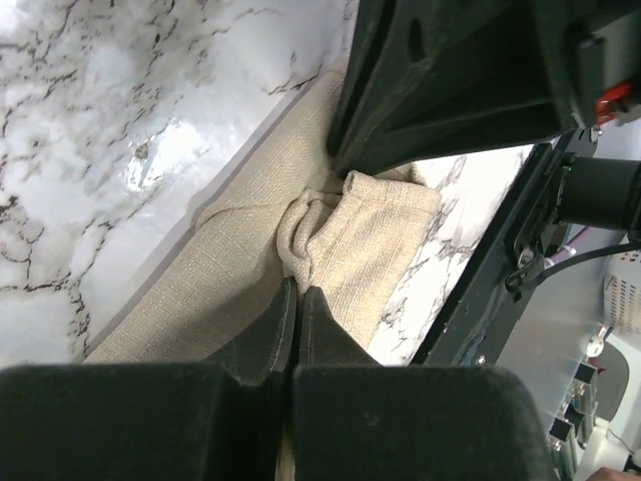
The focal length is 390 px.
Input: Estimate how far from the lens the point at <397, 241> is.
Output: 17.5cm
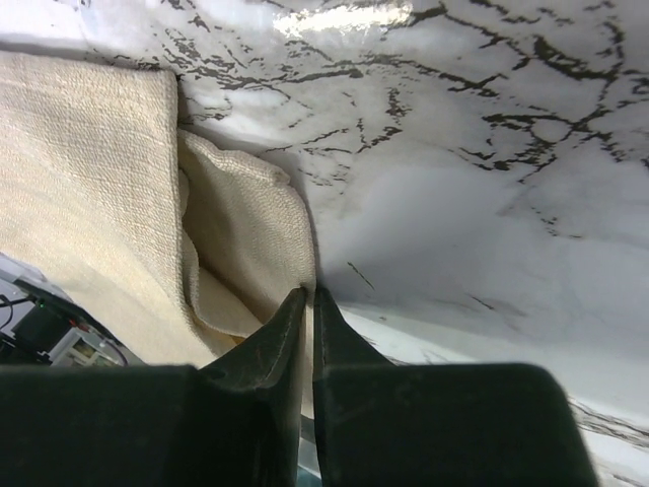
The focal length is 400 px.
Input: Estimate how far from the lens the point at <95, 295> is.
Output: 28.6cm
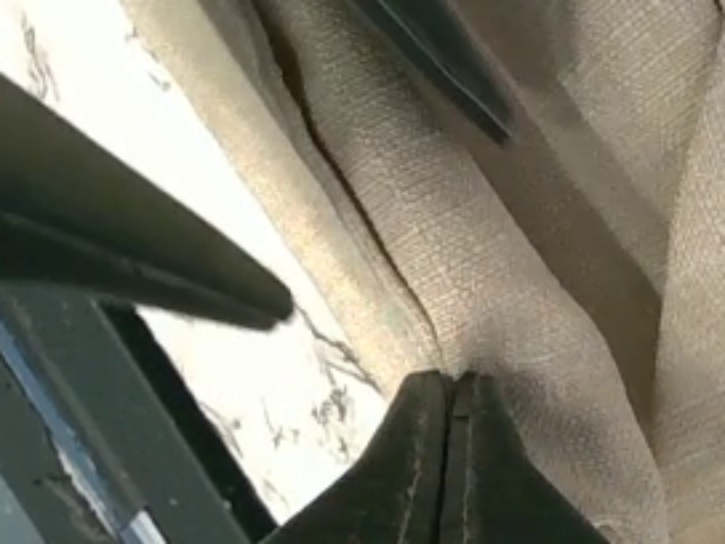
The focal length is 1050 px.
Input: Estimate how far from the lens the point at <14, 1> is.
Output: 26.7cm
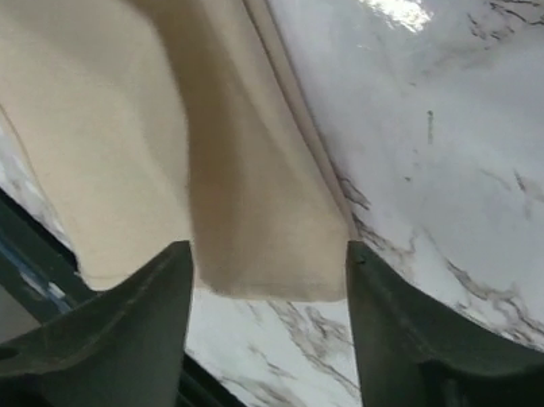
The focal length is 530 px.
Input: Estimate how far from the lens the point at <466, 305> is.
Output: 22.3cm
